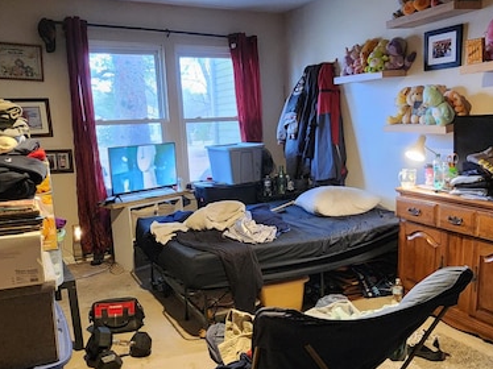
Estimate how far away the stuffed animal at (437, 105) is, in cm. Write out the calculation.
Endpoints: (436, 85), (436, 125)
Physical span ≈ 29.4 cm
Span in pixels = 125 − 85 = 40 px
Focal length ≈ 450 px
Distance from the camera = focal length × physical span / span in pixels = 450 × 29.4 / 40 = 330.8 cm
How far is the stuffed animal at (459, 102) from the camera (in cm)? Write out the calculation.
Endpoints: (451, 89), (465, 116)
Physical span ≈ 21.5 cm
Span in pixels = √((465 − 451)² + (116 − 89)²) = 30 px
Distance from the camera = focal length × physical span / span in pixels = 450 × 21.5 / 30 = 322.5 cm
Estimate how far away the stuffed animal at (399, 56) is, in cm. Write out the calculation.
Endpoints: (401, 37), (401, 70)
Physical span ≈ 26.5 cm
Span in pixels = 70 − 37 = 33 px
Distance from the camera = focal length × physical span / span in pixels = 450 × 26.5 / 33 = 361.4 cm
